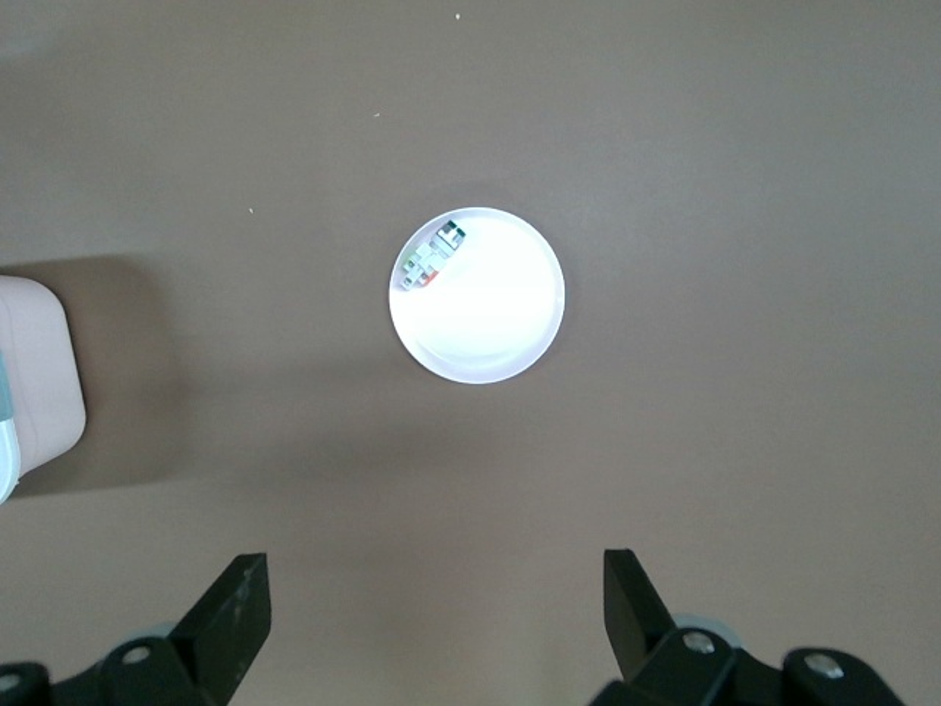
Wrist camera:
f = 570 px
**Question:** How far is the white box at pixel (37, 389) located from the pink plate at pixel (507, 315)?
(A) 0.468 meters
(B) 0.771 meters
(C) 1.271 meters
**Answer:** A

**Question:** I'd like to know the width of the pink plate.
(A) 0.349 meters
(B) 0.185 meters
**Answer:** B

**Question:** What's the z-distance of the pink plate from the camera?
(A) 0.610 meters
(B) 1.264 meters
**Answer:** A

